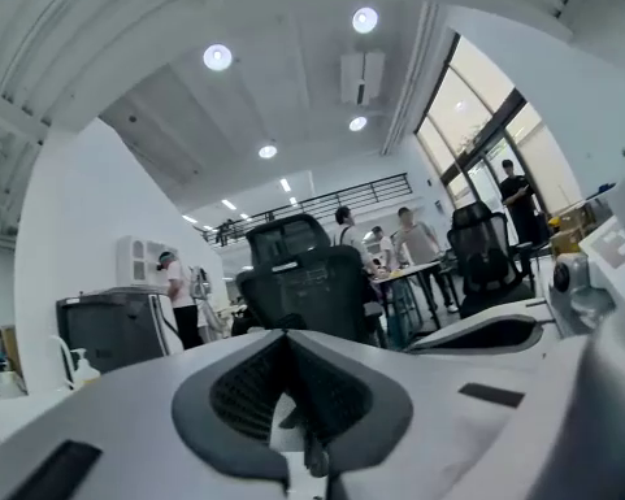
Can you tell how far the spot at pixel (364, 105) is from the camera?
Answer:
475 cm.
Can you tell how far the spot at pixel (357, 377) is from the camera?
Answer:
7 cm.
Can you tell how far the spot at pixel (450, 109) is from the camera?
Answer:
376 cm.
